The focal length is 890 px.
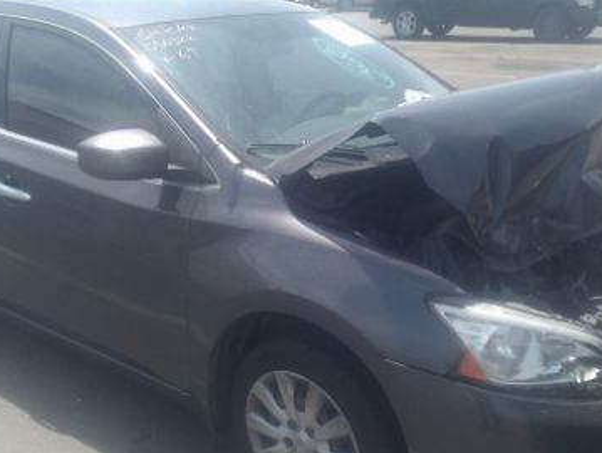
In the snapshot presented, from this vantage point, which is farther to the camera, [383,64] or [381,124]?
[383,64]

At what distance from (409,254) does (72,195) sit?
1426mm

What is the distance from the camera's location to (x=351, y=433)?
2756 millimetres

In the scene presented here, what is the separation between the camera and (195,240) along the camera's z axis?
310 centimetres

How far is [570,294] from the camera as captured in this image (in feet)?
9.58

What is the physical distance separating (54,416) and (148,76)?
156 cm

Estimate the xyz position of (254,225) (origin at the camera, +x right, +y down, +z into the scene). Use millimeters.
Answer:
(-157, -2, 2968)

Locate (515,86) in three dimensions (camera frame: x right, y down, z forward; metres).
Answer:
(0.78, -0.51, 3.25)

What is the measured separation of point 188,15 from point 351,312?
5.83ft

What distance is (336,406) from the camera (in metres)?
2.78

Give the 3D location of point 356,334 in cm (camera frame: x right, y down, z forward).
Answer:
(17, 32, 264)

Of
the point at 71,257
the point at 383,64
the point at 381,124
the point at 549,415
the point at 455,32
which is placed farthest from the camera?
the point at 455,32

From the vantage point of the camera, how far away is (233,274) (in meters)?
2.97

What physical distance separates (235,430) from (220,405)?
11cm

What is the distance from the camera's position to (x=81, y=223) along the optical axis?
350cm

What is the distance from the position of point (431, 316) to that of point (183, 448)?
148cm

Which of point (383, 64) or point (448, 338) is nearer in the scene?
point (448, 338)

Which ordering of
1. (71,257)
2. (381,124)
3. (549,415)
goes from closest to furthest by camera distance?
(549,415) < (381,124) < (71,257)

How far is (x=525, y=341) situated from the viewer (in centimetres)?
252

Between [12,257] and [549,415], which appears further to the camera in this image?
[12,257]

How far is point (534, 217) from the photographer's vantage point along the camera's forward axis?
9.67ft

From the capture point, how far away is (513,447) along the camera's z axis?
2.45 metres

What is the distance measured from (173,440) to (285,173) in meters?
1.34
